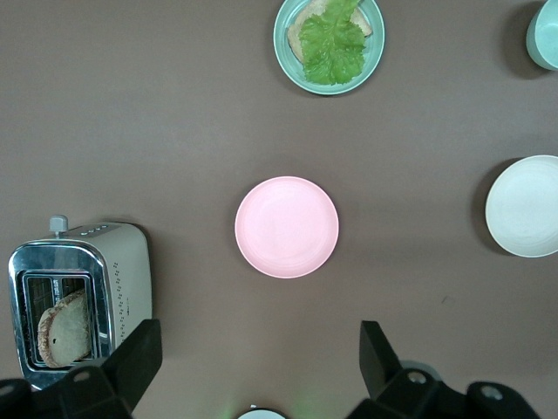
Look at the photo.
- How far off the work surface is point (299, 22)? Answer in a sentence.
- It's 2.0 centimetres up.
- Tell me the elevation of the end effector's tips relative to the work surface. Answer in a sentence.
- I'd estimate 50.6 centimetres.
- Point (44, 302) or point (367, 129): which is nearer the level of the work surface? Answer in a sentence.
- It's point (367, 129).
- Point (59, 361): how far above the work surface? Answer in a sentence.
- Its height is 20.1 centimetres.
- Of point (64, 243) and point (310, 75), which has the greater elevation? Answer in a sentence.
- It's point (64, 243).
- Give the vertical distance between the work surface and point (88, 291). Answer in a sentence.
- It's 17.4 centimetres up.
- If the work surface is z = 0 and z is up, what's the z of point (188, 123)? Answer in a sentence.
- It's 0.0 centimetres up.
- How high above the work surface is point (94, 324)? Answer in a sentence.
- Its height is 17.2 centimetres.
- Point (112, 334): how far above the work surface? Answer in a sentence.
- It's 17.3 centimetres up.
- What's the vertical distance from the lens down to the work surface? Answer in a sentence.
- It's 65.8 centimetres up.
